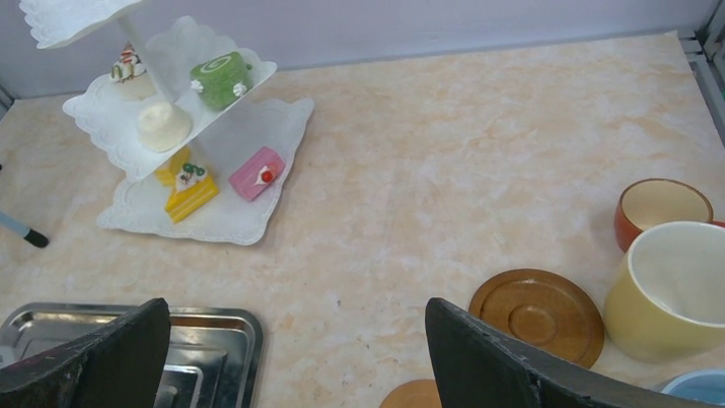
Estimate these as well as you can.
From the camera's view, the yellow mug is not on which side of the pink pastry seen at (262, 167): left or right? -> Left.
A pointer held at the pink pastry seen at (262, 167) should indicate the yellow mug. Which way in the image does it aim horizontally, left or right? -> Right.
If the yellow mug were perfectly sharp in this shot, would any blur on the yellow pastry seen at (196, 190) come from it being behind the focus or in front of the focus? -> Behind the focus.
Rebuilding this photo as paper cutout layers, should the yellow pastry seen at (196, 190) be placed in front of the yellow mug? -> No.
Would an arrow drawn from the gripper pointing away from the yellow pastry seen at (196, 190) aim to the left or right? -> Right.
